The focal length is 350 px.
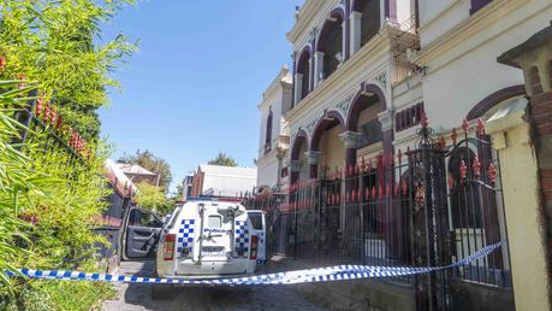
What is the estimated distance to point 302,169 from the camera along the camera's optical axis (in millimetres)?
16568

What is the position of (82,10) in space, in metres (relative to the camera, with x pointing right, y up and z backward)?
(-1.48, 1.13, -2.92)

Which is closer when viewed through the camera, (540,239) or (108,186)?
(540,239)

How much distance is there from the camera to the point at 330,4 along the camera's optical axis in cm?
1397

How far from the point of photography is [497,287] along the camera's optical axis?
343 centimetres

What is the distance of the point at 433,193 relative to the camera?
13.4 ft

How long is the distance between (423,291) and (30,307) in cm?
419

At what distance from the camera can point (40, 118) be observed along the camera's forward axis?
160 inches

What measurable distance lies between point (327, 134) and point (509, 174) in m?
13.1

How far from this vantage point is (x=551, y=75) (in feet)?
8.00

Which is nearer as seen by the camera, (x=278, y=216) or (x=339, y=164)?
(x=278, y=216)

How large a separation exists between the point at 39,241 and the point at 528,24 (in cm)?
794

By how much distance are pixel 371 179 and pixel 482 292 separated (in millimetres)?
2827

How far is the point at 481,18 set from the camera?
21.7 feet

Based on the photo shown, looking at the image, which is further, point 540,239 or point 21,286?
point 21,286

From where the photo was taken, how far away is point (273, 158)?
784 inches

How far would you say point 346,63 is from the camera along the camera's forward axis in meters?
11.6

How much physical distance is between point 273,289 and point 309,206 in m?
1.98

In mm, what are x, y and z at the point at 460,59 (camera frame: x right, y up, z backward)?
(4038, 2087, -7211)

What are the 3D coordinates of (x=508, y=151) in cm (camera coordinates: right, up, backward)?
(194, 3, -274)

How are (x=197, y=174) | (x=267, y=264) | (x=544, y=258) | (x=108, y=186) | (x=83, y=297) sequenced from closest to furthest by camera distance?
(x=544, y=258) < (x=83, y=297) < (x=108, y=186) < (x=267, y=264) < (x=197, y=174)

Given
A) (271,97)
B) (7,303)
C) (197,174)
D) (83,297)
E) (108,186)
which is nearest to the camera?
(7,303)

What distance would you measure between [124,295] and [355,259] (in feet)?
15.4
